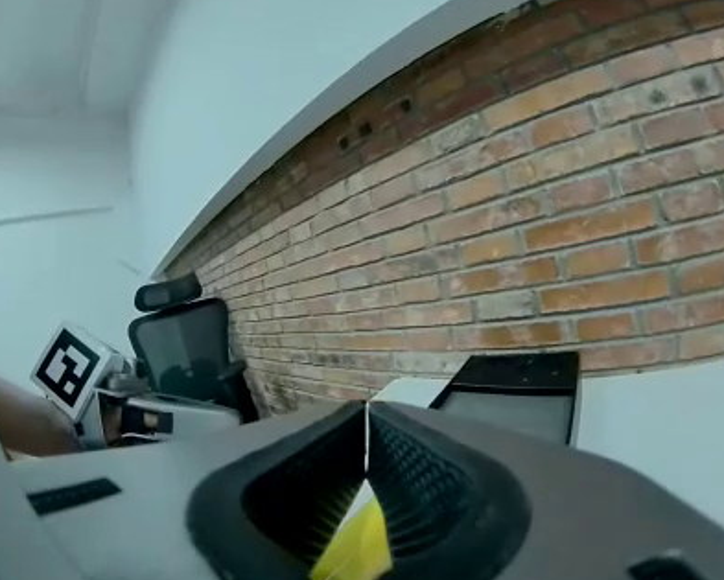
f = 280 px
> Determine whether point (192, 336) is positioned farther from the camera than the box near (511, 380). True or false?
True.
> Determine whether point (411, 512) is positioned farther from the camera than point (468, 83). True or false?
False.
> Determine whether point (478, 302) is positioned farther from the camera than point (555, 310). True or false?
True.
> Determine whether point (221, 273) is positioned farther from the camera than point (614, 354). True or false?
True.
> What's the as-the-crow-flies distance from the box near (511, 380) to point (411, 512), in centimeters? Round it. Number only.
39
> What's the distance between point (555, 310) and point (614, 354), in centimeters? Round it. Number only.
14
